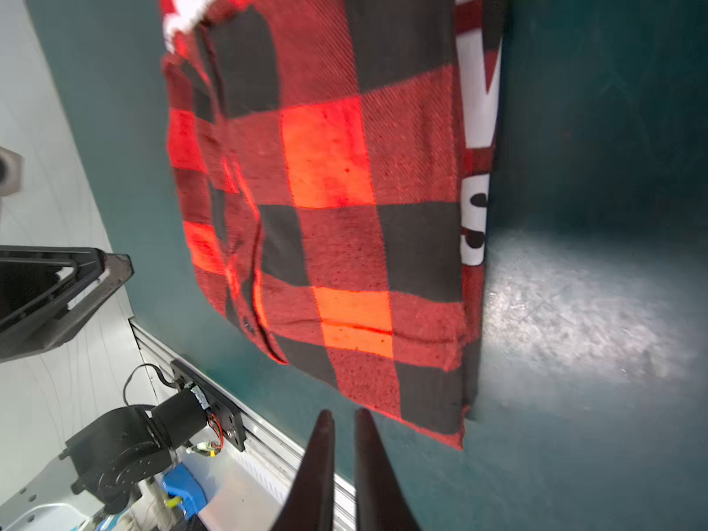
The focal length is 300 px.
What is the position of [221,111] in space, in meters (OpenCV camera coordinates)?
(-0.071, -0.078, 0.153)

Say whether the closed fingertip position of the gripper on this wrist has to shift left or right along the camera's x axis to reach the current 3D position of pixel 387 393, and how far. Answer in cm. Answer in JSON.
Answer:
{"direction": "right", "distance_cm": 2.5}

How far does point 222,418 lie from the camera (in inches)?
15.93

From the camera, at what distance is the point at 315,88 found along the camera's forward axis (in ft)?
0.39

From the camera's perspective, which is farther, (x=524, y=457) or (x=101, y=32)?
(x=101, y=32)

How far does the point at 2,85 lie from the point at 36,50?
75mm

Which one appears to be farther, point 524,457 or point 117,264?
point 117,264

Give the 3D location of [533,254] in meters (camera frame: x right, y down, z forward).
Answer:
(0.075, -0.005, 0.130)

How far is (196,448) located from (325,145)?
54.0 cm

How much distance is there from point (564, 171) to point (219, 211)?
0.19 meters

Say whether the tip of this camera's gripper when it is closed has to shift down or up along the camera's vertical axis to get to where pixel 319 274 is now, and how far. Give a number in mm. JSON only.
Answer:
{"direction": "up", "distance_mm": 44}

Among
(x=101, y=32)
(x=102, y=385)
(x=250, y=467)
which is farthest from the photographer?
(x=102, y=385)

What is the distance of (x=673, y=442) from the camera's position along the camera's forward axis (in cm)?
12.4

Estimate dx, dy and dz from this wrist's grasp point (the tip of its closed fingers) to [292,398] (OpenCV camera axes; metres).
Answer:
(-0.054, 0.073, 0.195)

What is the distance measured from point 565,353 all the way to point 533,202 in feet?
0.21

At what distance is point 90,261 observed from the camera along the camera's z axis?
0.587ft

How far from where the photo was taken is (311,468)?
0.07 metres

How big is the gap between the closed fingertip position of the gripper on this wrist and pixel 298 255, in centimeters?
8.3

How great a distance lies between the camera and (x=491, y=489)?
0.18 meters

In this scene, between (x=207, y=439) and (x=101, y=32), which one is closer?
(x=101, y=32)

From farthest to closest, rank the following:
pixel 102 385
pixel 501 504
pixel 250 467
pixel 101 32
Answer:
1. pixel 102 385
2. pixel 250 467
3. pixel 101 32
4. pixel 501 504

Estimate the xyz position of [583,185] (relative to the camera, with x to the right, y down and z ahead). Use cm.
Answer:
(8.3, -2.8, 11.4)

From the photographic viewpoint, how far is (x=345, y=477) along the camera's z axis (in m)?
0.07

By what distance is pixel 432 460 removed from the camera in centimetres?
20.4

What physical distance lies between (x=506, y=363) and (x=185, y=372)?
0.46m

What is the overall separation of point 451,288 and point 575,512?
5.06 inches

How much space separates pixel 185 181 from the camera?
23.1cm
